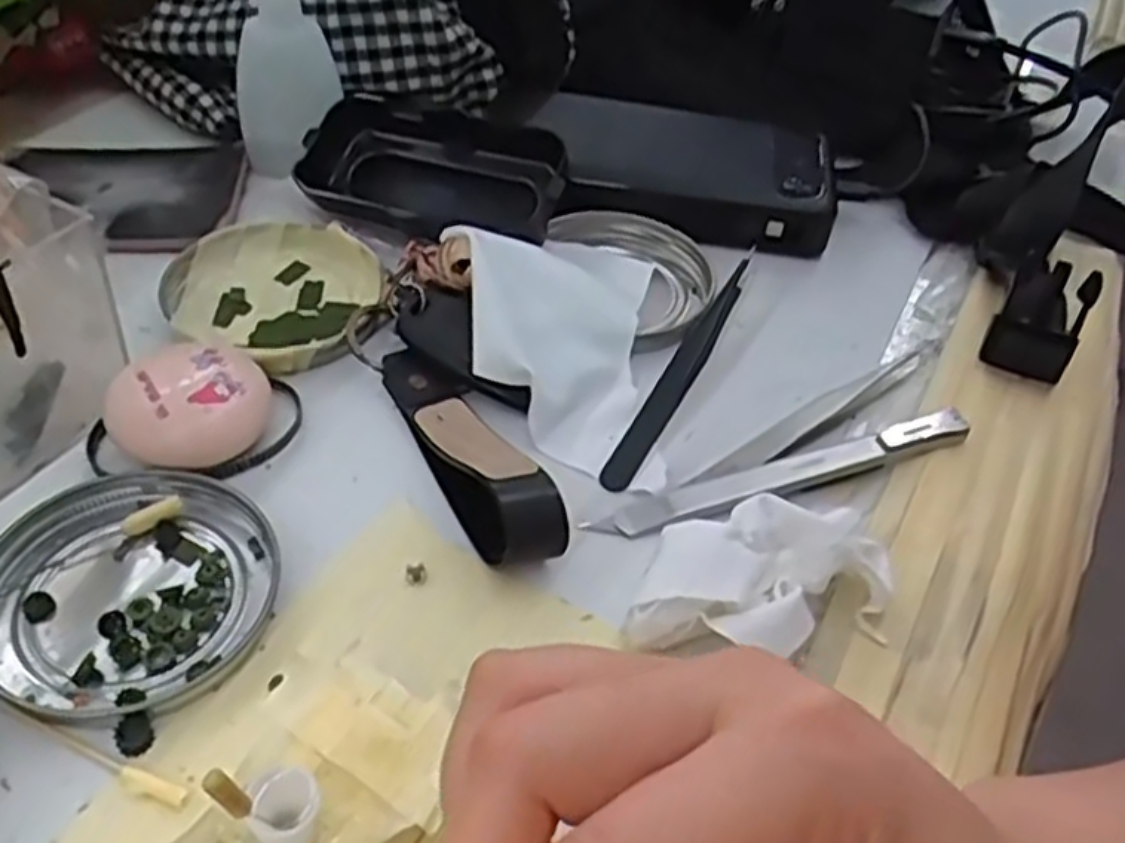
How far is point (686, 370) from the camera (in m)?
0.346
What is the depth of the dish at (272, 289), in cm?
36.3
